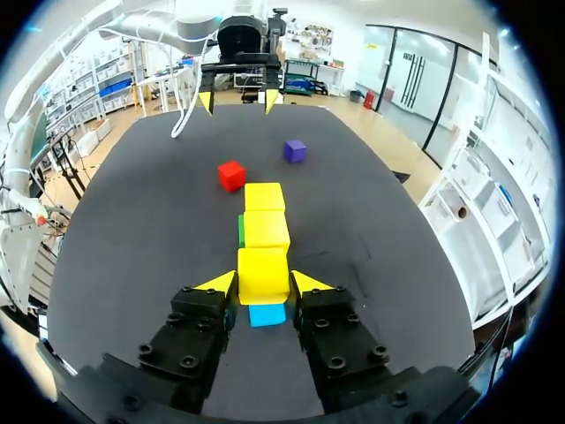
Question: What's the range from the camera to the end yellow cube at (x=263, y=273)?
A) 20 centimetres
B) 10 centimetres
Answer: B

Question: Pick the nearer of the purple cube at (x=295, y=150) and the blue cube at (x=266, y=315).
A) the blue cube
B) the purple cube
Answer: A

Question: I'd like to know the width of the purple cube at (x=295, y=150).
A) 2 centimetres
B) 9 centimetres
C) 4 centimetres
Answer: C

